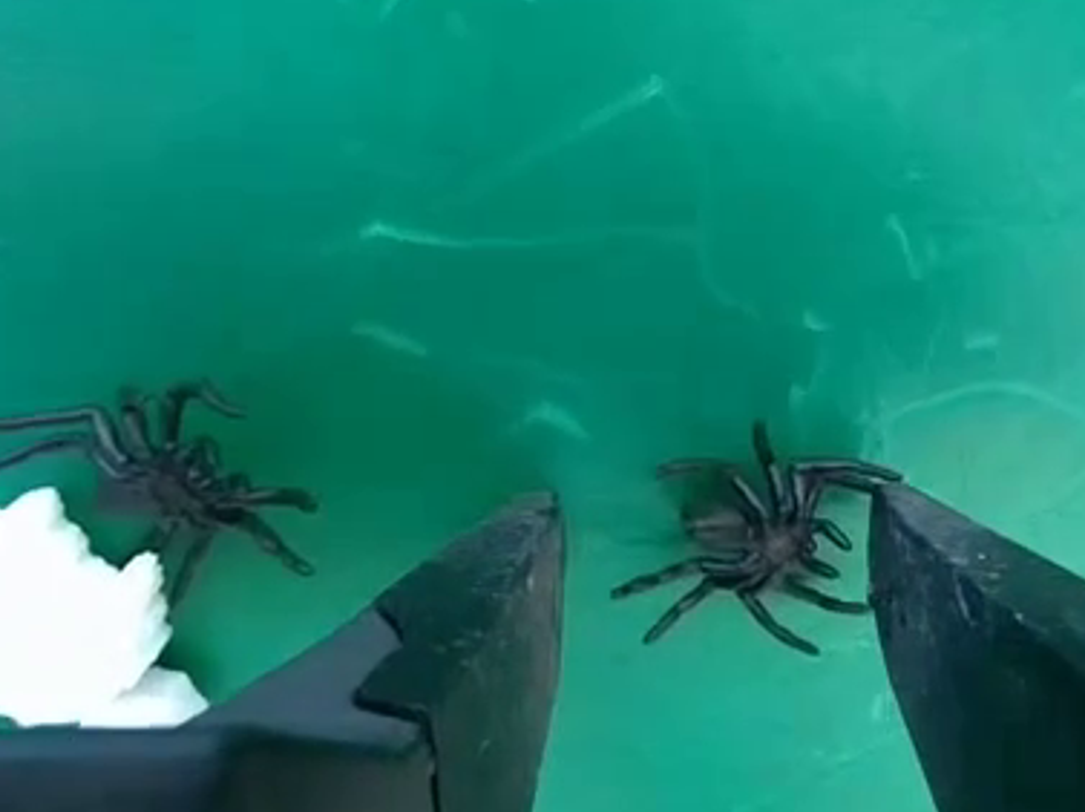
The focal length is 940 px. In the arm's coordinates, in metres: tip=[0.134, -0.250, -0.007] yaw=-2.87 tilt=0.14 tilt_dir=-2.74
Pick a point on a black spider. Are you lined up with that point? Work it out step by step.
Black spider: pixel (761, 548)
Where the gripper would land: (738, 526)
Error right in the image ≈ 0.003 m
Error up in the image ≈ -0.003 m
Image right, in the arm's axes = (cos(yaw), sin(yaw)) = (cos(-2.87), sin(-2.87)) = (-0.963, -0.268)
Image up, in the arm's axes = (-sin(yaw), cos(yaw)) = (0.268, -0.963)
Move = error right · image right + error up · image up = 0.003 · (-0.963, -0.268) + (-0.003) · (0.268, -0.963) = (-0.004, 0.002) m
Goal = tip + move = (0.134, -0.250) + (-0.004, 0.002) = (0.130, -0.248) m
Length of the move = √((-0.004)² + 0.002²) = 0.004 m
Lined up (within 0.02 m)? 0.004 < 0.02, so yes
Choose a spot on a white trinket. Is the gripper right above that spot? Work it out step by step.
White trinket: pixel (38, 629)
Where the gripper would land: (738, 526)
Error right in the image ≈ -0.074 m
Error up in the image ≈ -0.001 m
Image right, in the arm's axes = (cos(yaw), sin(yaw)) = (cos(-2.87), sin(-2.87)) = (-0.963, -0.268)
Image up, in the arm's axes = (-sin(yaw), cos(yaw)) = (0.268, -0.963)
Move = error right · image right + error up · image up = -0.074 · (-0.963, -0.268) + (-0.001) · (0.268, -0.963) = (0.071, 0.021) m
Goal = tip + move = (0.134, -0.250) + (0.071, 0.021) = (0.205, -0.229) m
Length of the move = √(0.071² + 0.021²) = 0.074 m
Lined up (within 0.02 m)? 0.074 ≥ 0.02, so no
